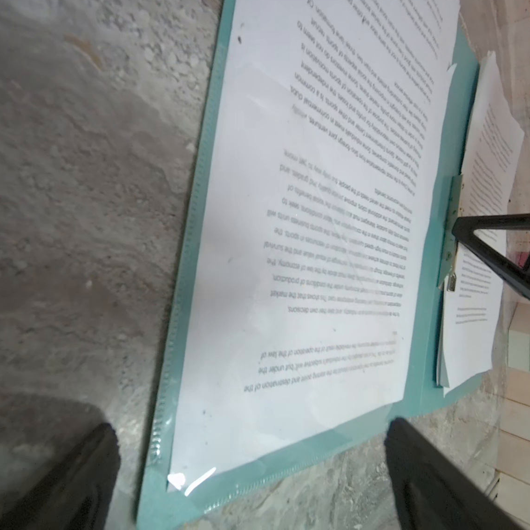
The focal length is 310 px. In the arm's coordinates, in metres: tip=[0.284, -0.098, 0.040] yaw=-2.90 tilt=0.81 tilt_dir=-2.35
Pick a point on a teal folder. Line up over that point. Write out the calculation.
Teal folder: pixel (168, 509)
Spot straight below the gripper: (195, 402)
Offset right in the picture ≈ -0.011 m
Offset up in the picture ≈ -0.034 m
Picture right, in the arm's axes = (cos(yaw), sin(yaw)) = (cos(-2.90), sin(-2.90)) = (-0.971, -0.239)
Picture up, in the arm's axes = (-sin(yaw), cos(yaw)) = (0.239, -0.971)
Move = offset right × picture right + offset up × picture up = -0.011 × (-0.971, -0.239) + (-0.034) × (0.239, -0.971) = (0.003, 0.036) m
Goal = tip + move = (0.284, -0.098) + (0.003, 0.036) = (0.287, -0.062) m
Length of the move = √(0.003² + 0.036²) = 0.036 m
Lined up already (within 0.02 m)? 0.036 ≥ 0.02, so no
